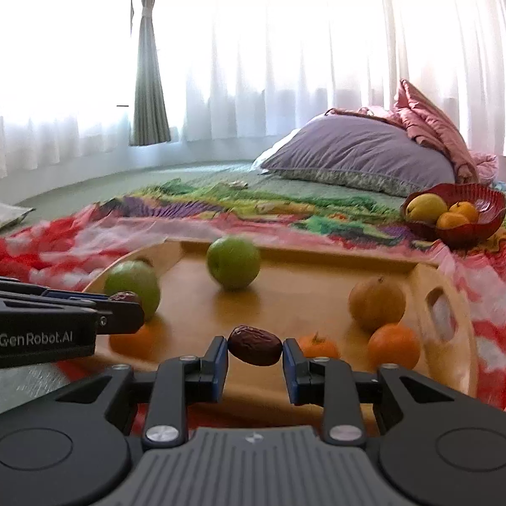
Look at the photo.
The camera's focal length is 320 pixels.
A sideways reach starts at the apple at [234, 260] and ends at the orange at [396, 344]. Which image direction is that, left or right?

right

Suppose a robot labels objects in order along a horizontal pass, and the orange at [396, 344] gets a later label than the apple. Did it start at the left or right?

left

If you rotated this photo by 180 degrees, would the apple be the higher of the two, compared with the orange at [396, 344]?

no

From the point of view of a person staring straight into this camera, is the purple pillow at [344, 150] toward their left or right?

left

